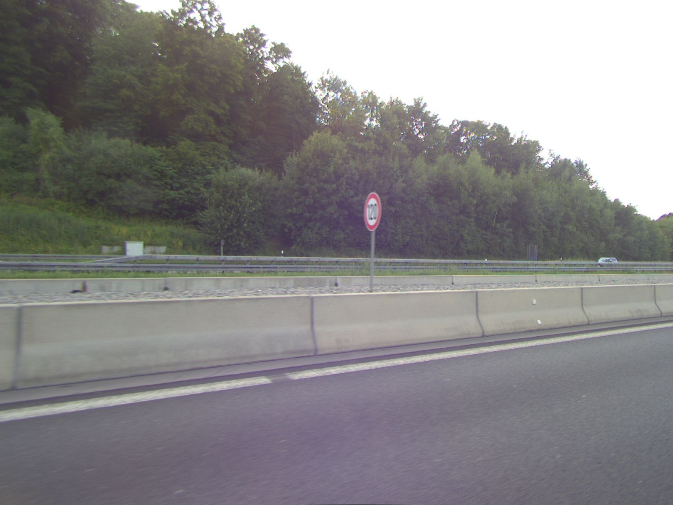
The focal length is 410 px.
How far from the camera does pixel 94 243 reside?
33.2 meters

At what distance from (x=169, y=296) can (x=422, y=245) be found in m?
45.0

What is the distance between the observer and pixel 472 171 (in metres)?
54.5

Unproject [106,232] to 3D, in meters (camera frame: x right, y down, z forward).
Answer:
(-18.75, -1.60, 35.15)

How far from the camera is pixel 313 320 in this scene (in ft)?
20.9

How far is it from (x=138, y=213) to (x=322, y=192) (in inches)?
729

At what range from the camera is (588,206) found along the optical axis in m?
67.8

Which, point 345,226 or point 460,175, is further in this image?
point 460,175

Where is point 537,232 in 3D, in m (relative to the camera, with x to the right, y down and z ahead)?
(30.34, -2.94, 60.54)

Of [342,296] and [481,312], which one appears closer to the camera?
[342,296]

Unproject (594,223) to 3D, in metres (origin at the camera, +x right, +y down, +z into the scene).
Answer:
(44.65, -4.79, 69.09)

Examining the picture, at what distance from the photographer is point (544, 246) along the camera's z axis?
60.9 m

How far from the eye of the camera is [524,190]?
185 ft

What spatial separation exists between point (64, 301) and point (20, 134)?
1728 inches

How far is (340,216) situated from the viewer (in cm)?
4230

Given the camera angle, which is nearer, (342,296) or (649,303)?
(342,296)

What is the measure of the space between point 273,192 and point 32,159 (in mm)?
21088

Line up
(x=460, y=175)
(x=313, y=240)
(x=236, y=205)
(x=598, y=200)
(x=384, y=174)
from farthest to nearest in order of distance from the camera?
(x=598, y=200) → (x=460, y=175) → (x=384, y=174) → (x=313, y=240) → (x=236, y=205)

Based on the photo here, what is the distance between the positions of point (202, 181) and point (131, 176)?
7875mm

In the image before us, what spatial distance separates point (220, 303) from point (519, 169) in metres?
68.3

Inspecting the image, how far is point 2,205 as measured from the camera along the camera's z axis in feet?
116

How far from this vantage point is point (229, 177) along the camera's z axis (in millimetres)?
38239

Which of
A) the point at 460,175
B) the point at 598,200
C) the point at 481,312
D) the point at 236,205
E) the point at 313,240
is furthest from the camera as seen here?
the point at 598,200
